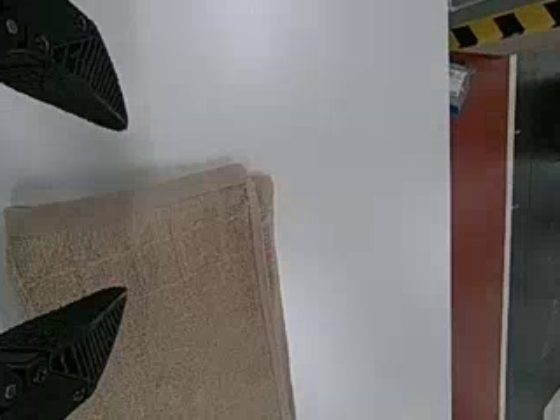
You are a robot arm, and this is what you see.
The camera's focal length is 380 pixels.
[INFO] pixel column 473, row 317 depth value: 2.6m.
[INFO] farther item, pixel column 366, row 156 vs pixel column 548, row 366: Pixel column 548, row 366.
[INFO] pixel column 462, row 373 range from camera: 2.5m.
[INFO] closer to viewer pixel column 468, row 179 vs pixel column 499, row 356: Pixel column 468, row 179.
